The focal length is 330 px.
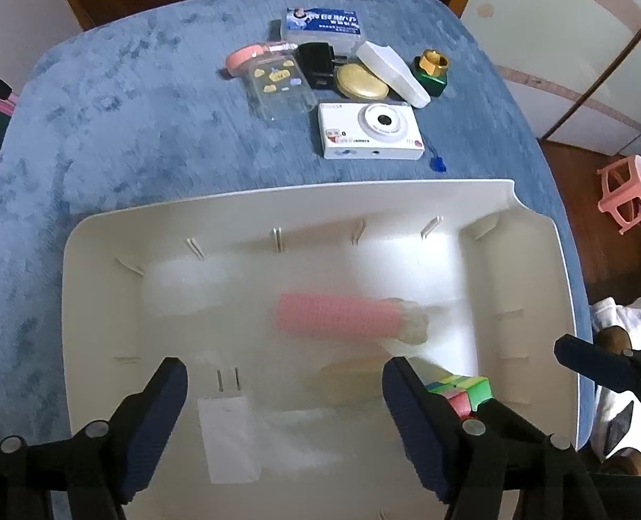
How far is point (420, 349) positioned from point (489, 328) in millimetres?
67

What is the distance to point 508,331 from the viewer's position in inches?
9.10

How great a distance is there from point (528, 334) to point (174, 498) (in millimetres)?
300

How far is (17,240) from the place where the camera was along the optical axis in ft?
0.728

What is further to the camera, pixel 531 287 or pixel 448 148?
pixel 448 148

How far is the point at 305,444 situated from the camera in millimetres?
209

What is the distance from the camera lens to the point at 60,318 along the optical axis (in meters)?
0.211

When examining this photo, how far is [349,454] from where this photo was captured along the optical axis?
0.688 feet

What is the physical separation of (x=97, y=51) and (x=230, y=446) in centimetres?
48.2

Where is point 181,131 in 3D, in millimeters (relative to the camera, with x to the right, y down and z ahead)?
(-125, -122, 266)

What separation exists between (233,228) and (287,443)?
0.156 meters

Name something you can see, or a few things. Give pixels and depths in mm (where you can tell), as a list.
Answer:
- pink stool (629, 194)
- pink hair roller (337, 321): 232 mm
- white bin (541, 263): 193 mm
- pink strap (247, 57): 255 mm
- gold cap (432, 72): 281 mm
- gold round tin (362, 82): 280 mm

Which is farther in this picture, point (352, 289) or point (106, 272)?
point (352, 289)

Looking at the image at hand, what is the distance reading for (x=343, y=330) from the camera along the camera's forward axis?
9.14 inches

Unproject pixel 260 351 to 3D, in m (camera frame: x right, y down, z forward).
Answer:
(-0.042, 0.065, 0.223)

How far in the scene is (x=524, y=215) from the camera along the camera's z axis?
0.205 metres

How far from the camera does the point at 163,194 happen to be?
0.248m

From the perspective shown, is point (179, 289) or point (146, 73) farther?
point (146, 73)
